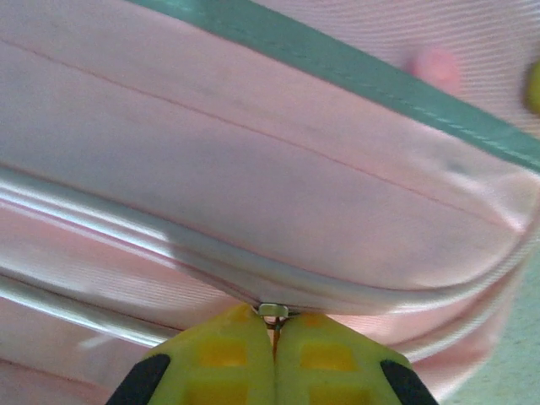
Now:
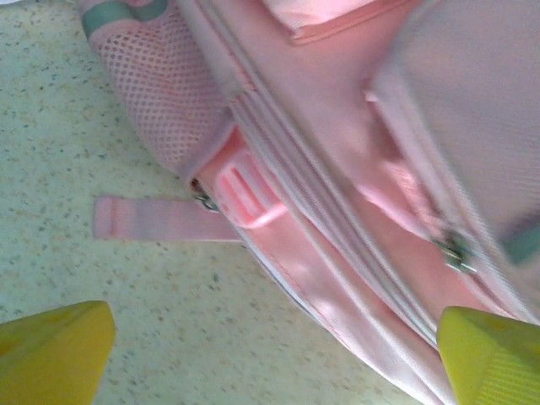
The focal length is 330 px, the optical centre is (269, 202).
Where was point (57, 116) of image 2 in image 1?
out of view
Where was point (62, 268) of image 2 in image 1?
out of view
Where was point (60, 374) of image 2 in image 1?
on the gripper
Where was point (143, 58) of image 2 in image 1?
out of view
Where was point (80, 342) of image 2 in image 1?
on the gripper
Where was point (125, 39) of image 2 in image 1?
out of view
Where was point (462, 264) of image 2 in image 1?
moved
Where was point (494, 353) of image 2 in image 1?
on the gripper
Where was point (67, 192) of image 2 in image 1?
out of view
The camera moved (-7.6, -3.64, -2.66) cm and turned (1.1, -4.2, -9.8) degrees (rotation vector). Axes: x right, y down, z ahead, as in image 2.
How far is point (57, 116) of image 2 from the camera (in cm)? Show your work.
Match in image 1: out of view, so can't triangulate
Estimated depth ≈ 20.6 cm
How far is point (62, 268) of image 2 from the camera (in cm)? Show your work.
Match in image 1: out of view, so can't triangulate
Estimated depth ≈ 19.7 cm
